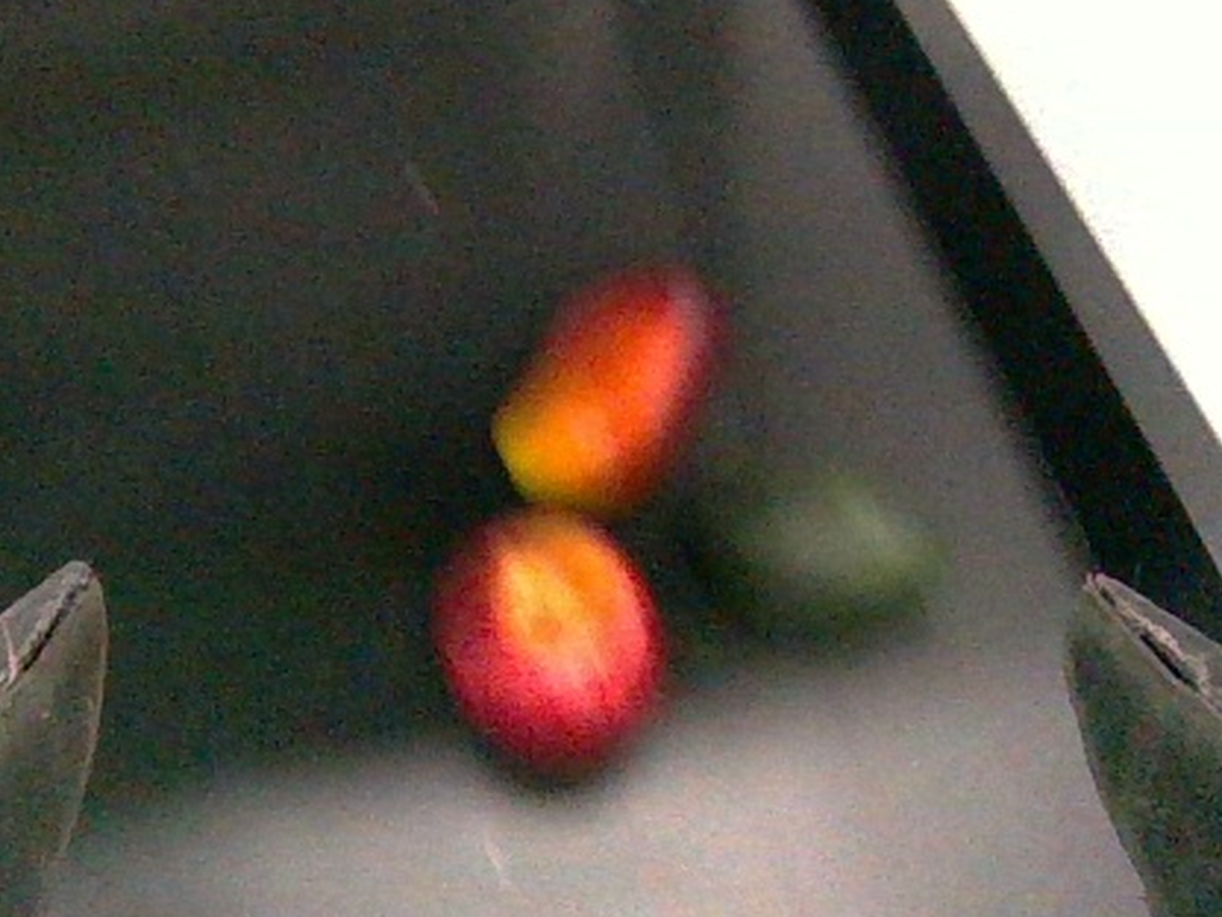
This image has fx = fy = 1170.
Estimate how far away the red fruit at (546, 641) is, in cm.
39.9
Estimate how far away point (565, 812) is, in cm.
41.8
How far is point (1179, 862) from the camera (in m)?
0.09
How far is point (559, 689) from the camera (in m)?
0.38
